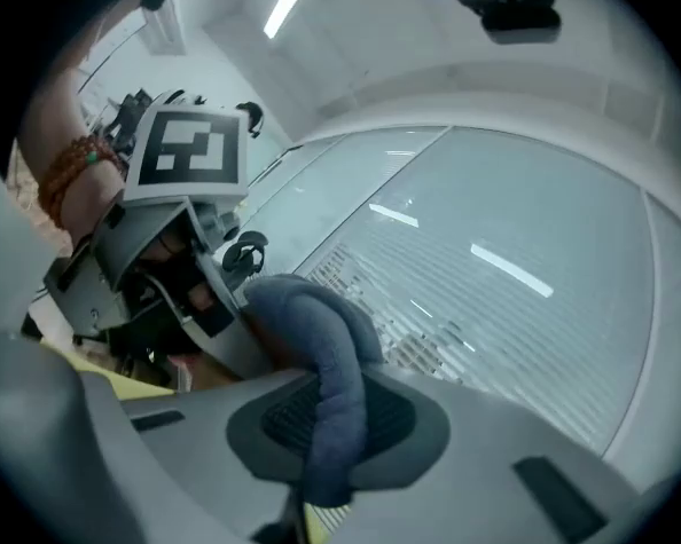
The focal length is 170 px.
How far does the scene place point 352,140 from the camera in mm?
1342

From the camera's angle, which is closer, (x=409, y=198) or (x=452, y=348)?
(x=452, y=348)

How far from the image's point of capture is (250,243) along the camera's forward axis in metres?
0.661

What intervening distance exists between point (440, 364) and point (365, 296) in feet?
0.887

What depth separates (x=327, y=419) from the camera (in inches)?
2.88

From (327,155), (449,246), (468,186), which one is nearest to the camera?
(449,246)

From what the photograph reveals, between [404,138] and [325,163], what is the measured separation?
65.5 cm

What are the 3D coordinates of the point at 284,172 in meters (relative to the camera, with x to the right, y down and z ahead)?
(-0.643, -1.158, 1.803)

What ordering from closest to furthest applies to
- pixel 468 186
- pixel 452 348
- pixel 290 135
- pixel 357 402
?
1. pixel 357 402
2. pixel 452 348
3. pixel 468 186
4. pixel 290 135

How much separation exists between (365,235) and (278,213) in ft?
2.634

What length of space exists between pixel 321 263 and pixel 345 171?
0.712 m

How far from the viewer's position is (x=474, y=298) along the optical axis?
347 mm

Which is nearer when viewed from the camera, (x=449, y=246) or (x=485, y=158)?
(x=449, y=246)

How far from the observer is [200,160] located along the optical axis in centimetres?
6.8

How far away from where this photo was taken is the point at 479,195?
0.468m

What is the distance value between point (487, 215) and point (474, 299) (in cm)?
28.4

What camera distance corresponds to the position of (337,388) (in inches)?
3.03

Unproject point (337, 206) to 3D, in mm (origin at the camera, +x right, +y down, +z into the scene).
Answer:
(-14, -322, 821)

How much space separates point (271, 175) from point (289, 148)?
4.111 feet

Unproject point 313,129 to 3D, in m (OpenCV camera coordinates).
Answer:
(-0.497, -2.621, 2.661)

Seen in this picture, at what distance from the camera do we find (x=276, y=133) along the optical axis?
258.5 centimetres

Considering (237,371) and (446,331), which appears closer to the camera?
(237,371)

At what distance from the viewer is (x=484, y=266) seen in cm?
36.6
